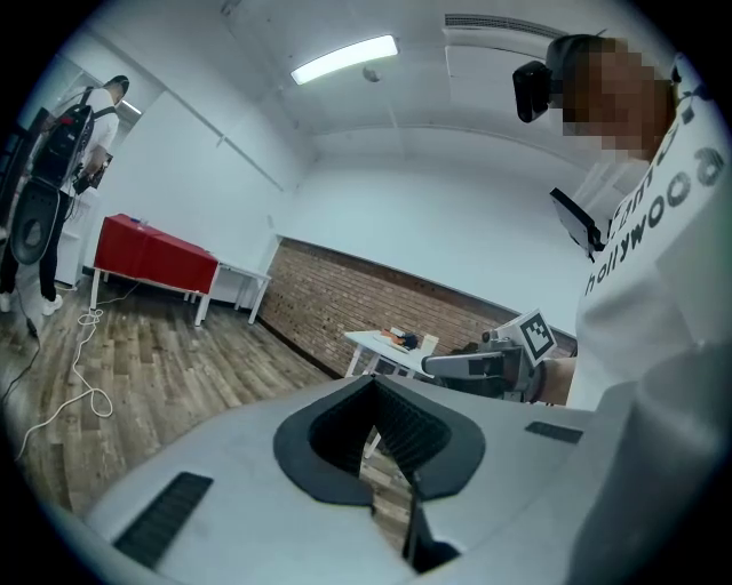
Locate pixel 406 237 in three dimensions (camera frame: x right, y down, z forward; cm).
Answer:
(40.6, -60.2, 182.9)

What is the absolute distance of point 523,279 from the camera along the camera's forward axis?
1.350 m

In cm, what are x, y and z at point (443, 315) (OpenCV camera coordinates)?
(74.4, 24.6, 166.4)

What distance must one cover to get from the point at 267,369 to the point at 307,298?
1.054 meters

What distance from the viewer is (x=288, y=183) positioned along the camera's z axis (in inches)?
98.12

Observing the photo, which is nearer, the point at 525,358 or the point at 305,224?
the point at 525,358

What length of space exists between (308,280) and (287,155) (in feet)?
6.949

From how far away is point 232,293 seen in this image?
2381mm

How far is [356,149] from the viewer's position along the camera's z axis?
2290mm

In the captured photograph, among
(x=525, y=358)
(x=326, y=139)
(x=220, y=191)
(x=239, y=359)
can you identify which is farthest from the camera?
(x=326, y=139)

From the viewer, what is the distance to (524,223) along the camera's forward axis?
55.64 inches

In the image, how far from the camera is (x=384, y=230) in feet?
6.345

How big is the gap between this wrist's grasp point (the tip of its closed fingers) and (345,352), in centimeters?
194.9

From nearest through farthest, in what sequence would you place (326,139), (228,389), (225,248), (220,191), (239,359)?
(228,389), (239,359), (220,191), (225,248), (326,139)

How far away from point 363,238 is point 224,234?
1.961 meters

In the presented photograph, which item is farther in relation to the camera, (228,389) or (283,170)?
(283,170)

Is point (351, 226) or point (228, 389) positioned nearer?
point (228, 389)

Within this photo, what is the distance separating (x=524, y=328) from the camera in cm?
17.9

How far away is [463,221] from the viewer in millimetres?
1647

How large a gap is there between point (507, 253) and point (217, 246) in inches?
138.64

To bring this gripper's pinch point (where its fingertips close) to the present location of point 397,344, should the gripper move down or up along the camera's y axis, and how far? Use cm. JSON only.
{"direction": "down", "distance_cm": 35.3}

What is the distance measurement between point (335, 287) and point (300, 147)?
2528 mm

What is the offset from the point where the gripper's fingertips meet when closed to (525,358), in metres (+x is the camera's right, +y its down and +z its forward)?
(0.184, 0.029, 0.052)

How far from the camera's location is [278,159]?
2138mm

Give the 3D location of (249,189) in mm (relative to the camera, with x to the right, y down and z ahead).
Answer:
(-1737, -1495, 2000)

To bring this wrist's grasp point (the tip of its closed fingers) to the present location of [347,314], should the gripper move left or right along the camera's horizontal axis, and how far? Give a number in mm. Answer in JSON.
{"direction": "left", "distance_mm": 273}

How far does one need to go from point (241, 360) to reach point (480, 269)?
2.466 m
